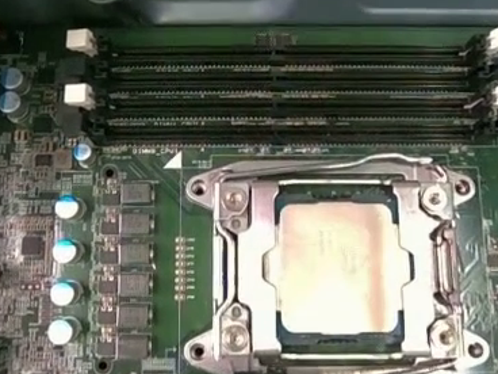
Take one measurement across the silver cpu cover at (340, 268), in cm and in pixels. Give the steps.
Real size ~ 8.3 cm
Edge pixels: (215, 274), (458, 264)
Size in pixels = sqrt((458 - 215)**2 + (274 - 264)**2) = 243 px
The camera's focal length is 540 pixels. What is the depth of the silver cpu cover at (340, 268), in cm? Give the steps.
Distance from the camera = focal length * real size / size in pixels = 540 * 8.3 / 243 = 18.4 cm
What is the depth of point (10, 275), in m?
0.185
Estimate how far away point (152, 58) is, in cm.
19.6
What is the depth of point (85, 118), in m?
0.180
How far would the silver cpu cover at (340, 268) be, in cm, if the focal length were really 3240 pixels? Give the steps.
Distance from the camera = focal length * real size / size in pixels = 3240 * 8.3 / 243 = 110.7 cm
